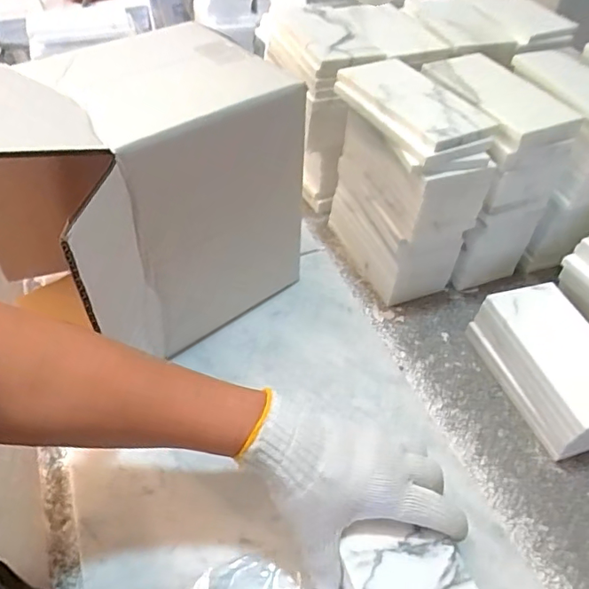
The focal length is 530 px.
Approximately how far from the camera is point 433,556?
0.36m

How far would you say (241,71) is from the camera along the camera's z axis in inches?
17.58

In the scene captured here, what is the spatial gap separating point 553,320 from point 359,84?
29.4 centimetres

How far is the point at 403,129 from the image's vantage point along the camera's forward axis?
46.8 cm

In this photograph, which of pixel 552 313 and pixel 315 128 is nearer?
pixel 552 313

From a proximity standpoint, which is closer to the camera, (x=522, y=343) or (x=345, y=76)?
(x=522, y=343)

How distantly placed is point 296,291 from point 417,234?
0.14 metres

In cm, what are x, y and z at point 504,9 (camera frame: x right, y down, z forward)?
(27.3, -37.1, 68.4)

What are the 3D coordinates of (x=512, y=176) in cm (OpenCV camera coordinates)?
(20.6, -11.2, 49.6)

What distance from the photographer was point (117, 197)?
1.221ft

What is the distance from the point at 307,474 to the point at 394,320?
26.1cm

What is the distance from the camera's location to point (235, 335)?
526 mm

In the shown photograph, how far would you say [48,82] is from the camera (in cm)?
39.7

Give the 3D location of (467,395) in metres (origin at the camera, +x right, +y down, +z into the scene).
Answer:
(0.166, 0.097, 0.506)

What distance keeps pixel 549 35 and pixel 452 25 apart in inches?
4.68

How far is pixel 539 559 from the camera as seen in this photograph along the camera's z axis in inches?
15.87

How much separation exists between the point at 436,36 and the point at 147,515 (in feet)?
1.89

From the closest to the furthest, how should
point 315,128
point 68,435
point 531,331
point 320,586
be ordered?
point 68,435 → point 320,586 → point 531,331 → point 315,128

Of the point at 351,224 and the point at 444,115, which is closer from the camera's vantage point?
the point at 444,115

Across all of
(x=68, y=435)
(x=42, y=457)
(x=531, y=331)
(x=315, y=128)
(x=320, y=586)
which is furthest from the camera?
(x=315, y=128)

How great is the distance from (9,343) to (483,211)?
425 millimetres

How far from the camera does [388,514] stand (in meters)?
0.35

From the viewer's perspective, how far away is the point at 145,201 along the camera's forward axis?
394 mm
